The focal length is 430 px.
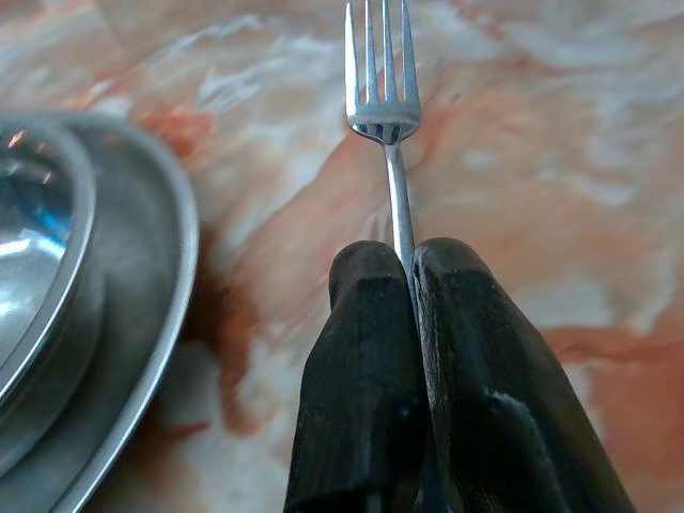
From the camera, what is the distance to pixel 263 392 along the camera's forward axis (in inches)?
5.18

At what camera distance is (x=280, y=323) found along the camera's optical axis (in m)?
0.14

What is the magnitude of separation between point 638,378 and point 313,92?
17.9 cm

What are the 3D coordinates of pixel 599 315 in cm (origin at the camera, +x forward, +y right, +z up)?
(13.1, 7.7, -2.0)

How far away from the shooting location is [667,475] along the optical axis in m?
0.11

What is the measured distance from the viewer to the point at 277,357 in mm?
137

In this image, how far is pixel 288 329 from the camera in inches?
5.61

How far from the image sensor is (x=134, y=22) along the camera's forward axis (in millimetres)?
301

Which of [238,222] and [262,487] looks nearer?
[262,487]

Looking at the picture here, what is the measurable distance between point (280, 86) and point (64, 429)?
0.18m

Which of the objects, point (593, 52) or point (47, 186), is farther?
point (593, 52)

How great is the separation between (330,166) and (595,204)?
0.10 metres

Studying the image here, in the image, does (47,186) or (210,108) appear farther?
(210,108)

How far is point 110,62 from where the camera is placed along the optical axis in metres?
0.27

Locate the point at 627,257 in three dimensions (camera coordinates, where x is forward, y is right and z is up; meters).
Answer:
(0.141, 0.092, -0.002)

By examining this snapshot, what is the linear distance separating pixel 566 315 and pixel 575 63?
5.29 inches

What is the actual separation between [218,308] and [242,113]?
0.11 metres

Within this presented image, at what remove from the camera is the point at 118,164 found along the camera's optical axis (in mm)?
174

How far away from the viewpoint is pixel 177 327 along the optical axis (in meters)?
0.12

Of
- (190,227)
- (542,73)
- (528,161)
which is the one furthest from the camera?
(542,73)

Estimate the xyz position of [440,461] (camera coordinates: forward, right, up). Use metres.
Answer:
(0.066, 0.015, -0.032)

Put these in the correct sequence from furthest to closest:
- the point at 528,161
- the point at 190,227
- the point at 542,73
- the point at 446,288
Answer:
1. the point at 542,73
2. the point at 528,161
3. the point at 190,227
4. the point at 446,288

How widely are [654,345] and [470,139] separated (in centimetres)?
10.0
